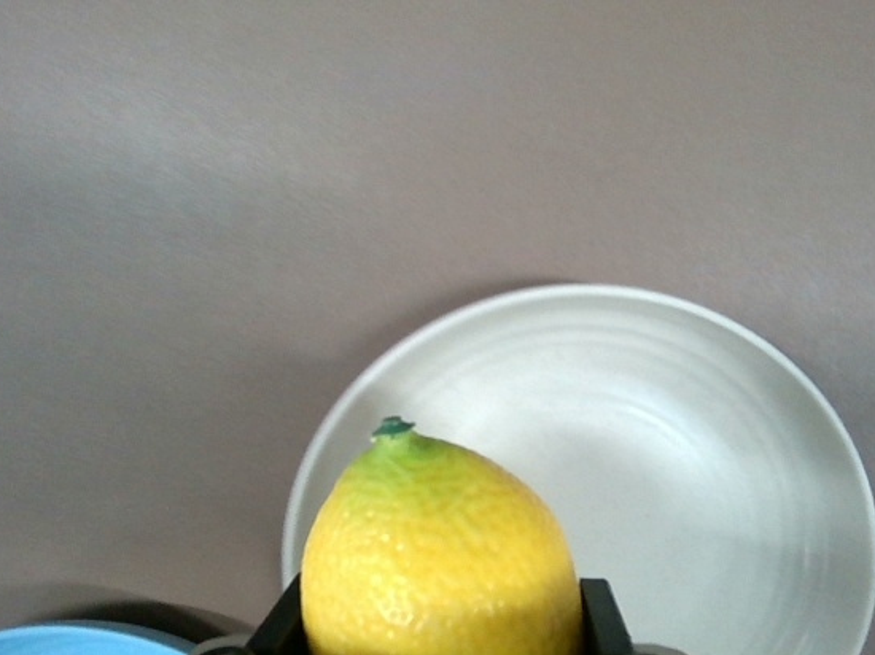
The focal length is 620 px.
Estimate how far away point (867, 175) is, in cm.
20.2
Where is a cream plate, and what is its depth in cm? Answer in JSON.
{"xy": [697, 469], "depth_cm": 21.4}
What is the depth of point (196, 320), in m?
0.22
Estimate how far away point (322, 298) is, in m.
0.21
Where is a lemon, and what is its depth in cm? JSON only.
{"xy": [443, 604], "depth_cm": 11.8}
